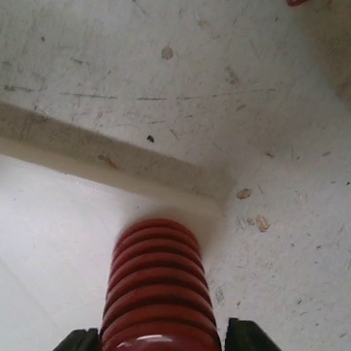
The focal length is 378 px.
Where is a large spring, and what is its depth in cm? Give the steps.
Pixel: (157, 272)
Opposite edges: (102, 321), (212, 311)
Size in pixels = sqrt((212 - 102)^2 + (321 - 311)^2) = 110 px
Physical size ≈ 2.6 cm
Depth = focal length * physical size / size in pixels = 378 * 2.6 / 110 = 8.9 cm
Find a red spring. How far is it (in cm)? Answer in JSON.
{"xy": [157, 302], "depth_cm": 8.7}
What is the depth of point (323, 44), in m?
0.11
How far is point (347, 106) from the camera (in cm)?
11.7
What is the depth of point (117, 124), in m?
0.12
